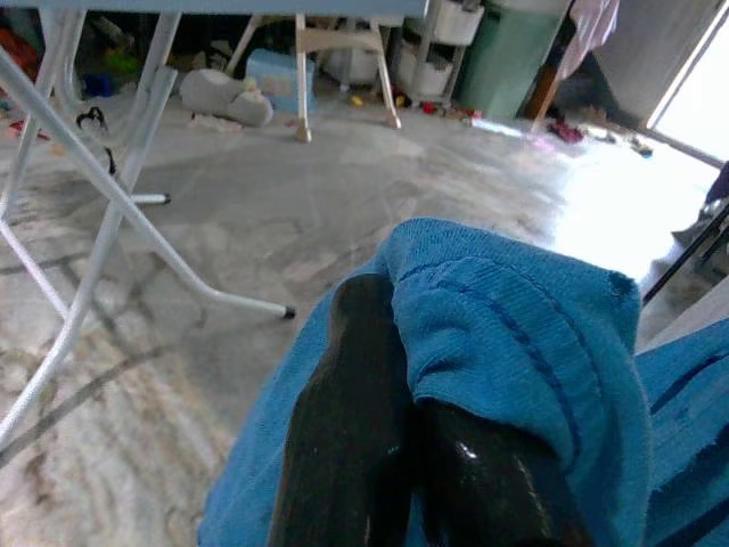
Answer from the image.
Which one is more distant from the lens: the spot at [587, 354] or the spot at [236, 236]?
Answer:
The spot at [236, 236].
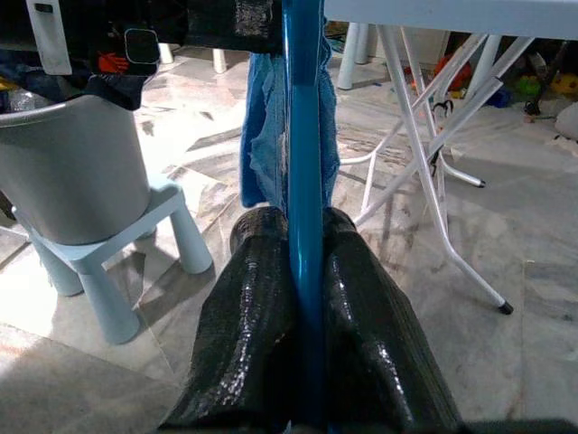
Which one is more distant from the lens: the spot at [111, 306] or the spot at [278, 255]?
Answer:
The spot at [111, 306].
